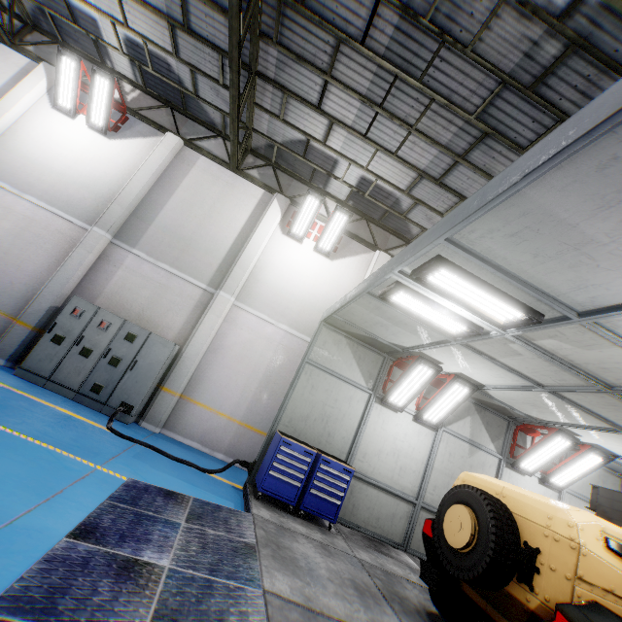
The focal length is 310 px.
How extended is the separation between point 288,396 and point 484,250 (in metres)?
5.31

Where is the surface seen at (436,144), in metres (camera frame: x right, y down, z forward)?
(3.13, -4.15, 7.74)

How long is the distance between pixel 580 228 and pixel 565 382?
3889 millimetres

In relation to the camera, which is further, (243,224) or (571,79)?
(243,224)

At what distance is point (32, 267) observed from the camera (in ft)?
27.5

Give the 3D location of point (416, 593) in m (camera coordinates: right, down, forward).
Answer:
(1.71, 4.57, 5.03)

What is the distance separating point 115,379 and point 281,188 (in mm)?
7654

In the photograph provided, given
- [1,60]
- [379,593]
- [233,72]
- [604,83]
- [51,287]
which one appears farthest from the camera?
[1,60]

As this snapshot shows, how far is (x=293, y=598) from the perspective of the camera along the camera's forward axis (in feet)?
10.9

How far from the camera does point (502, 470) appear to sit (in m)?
8.16

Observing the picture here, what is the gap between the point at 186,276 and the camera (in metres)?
9.30

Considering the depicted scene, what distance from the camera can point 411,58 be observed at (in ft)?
21.0

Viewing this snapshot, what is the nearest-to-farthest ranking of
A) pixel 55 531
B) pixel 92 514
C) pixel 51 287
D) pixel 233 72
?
pixel 55 531, pixel 92 514, pixel 233 72, pixel 51 287

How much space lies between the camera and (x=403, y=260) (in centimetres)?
412

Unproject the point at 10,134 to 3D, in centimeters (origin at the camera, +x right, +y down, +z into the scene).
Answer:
(-871, -511, 901)

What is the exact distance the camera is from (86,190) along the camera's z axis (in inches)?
361

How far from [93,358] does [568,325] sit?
9.41 meters

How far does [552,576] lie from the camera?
10.3 ft

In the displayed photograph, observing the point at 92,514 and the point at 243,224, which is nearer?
the point at 92,514

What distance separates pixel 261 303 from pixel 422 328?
528 centimetres

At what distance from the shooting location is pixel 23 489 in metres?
3.37

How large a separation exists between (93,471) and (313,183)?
32.8 feet

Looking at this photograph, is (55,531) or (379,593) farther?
(379,593)
